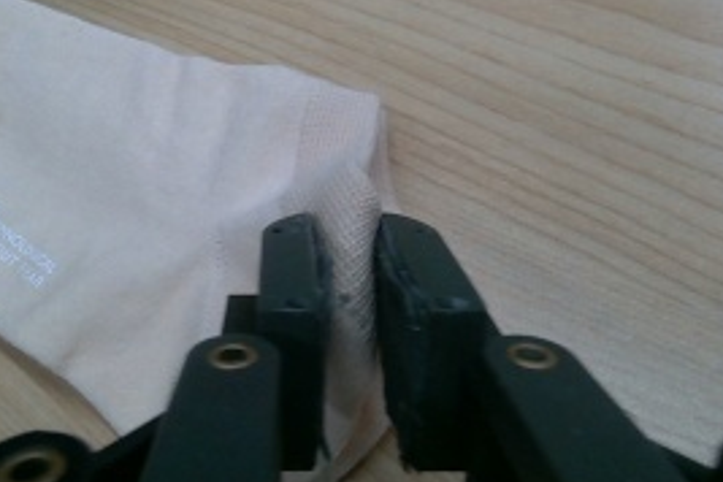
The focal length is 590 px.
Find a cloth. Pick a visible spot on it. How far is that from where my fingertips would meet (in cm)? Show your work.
Where the fingertips would meet: pixel (346, 266), depth ≈ 11.2 cm
Cloth: pixel (63, 166), depth ≈ 14.6 cm
Ahead = object depth − fingertip depth = 14.6 − 11.2 = 3.4 cm
Right of the fingertips ≈ -6.8 cm
Down from the fingertips ≈ -2.3 cm
Total distance = √(ahead² + right² + down²) = √(3.4² + (-6.8)² + (-2.3)²) = 7.9 cm
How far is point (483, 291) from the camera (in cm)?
12.2
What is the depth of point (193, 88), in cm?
14.2
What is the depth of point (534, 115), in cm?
14.1
